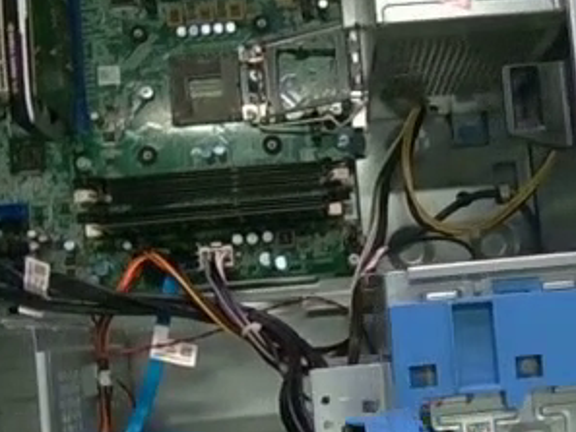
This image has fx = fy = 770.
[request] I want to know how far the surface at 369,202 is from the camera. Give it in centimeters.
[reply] Roughly 46.6 cm from the viewpoint.
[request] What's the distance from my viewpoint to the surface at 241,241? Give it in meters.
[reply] Close to 0.455 m.
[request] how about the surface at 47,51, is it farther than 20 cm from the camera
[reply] Yes
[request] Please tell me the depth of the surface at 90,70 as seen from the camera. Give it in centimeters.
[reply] About 48.6 cm from the camera.
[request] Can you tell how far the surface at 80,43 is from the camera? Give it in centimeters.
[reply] That's 48.7 cm.
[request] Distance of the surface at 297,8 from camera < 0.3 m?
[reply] No
